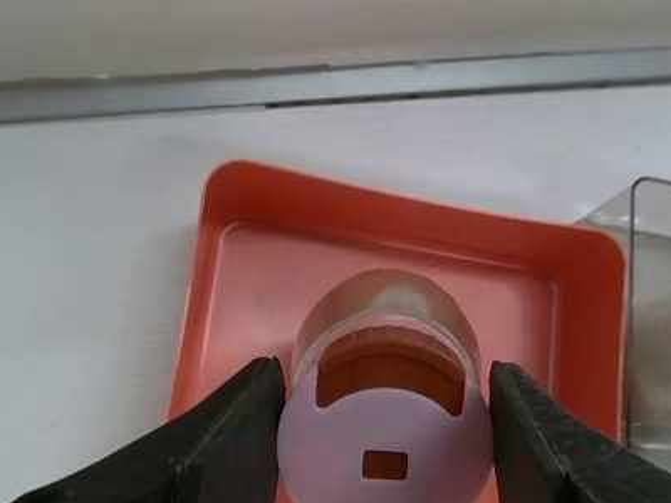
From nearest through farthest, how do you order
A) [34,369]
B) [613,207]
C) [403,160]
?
[34,369], [613,207], [403,160]

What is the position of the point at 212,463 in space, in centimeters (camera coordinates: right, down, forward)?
(-1.7, 2.9, 9.1)

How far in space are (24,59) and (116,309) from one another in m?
0.120

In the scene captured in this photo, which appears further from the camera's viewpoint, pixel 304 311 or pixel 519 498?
pixel 304 311

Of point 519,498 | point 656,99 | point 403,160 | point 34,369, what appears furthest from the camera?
point 656,99

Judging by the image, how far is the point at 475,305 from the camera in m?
0.321

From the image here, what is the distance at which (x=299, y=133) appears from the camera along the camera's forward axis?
13.17 inches

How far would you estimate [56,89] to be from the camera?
33.0 cm

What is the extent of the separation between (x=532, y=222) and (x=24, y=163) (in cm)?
22.5

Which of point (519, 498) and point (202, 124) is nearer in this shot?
point (519, 498)

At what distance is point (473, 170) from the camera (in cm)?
34.3

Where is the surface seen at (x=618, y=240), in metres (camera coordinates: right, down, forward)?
(0.124, -0.005, 0.277)

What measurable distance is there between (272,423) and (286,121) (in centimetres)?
23.0

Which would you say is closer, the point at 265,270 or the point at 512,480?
the point at 512,480

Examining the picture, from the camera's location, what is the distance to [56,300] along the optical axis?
0.297m

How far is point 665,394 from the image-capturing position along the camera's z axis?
0.260m

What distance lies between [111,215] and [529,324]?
20.5cm

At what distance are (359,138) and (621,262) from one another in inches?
5.61

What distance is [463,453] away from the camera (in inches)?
5.27

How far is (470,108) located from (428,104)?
24mm

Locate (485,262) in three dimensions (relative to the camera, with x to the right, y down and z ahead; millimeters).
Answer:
(76, 5, 326)

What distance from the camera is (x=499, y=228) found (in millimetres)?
287

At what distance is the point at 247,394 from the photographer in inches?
4.67
